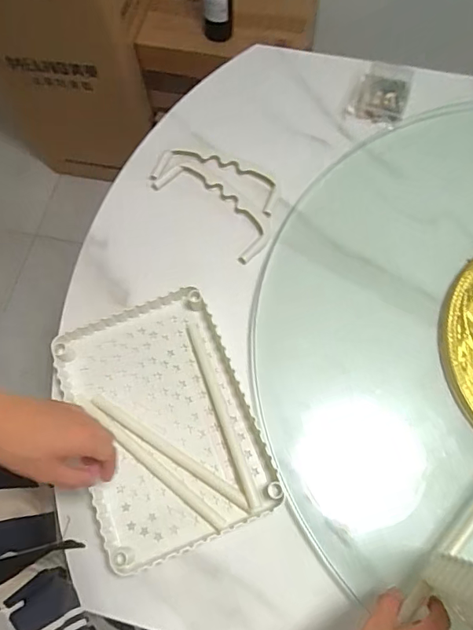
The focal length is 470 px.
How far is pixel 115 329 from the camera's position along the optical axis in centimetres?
60.6

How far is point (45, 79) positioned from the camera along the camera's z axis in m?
1.249

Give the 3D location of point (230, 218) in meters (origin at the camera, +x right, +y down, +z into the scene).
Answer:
(-0.008, -0.137, 0.666)

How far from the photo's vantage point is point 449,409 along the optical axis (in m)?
0.546

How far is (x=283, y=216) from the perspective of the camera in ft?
2.171

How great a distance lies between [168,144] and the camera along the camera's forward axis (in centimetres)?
71.0

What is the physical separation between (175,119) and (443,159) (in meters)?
0.413

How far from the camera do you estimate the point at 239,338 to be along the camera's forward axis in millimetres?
602

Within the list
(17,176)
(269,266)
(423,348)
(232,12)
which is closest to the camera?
(423,348)

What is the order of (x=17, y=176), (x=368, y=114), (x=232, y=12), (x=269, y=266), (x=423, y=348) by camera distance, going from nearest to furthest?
(x=423, y=348) → (x=269, y=266) → (x=368, y=114) → (x=232, y=12) → (x=17, y=176)

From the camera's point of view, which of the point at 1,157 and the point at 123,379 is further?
the point at 1,157

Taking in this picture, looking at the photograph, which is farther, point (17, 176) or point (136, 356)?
point (17, 176)

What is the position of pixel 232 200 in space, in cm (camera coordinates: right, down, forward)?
(-0.5, -16.3, 66.9)

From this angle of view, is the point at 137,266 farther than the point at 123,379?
Yes

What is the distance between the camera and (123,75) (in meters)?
1.316

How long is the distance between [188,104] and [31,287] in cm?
114.6

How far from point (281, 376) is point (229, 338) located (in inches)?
3.21

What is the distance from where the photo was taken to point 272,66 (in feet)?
2.409

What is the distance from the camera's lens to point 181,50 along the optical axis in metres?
1.206

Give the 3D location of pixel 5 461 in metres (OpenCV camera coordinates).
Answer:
(-0.194, 0.123, 0.394)

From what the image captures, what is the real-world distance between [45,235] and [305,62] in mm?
1140

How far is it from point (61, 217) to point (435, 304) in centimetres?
136.0

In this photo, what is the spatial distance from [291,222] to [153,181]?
211 mm
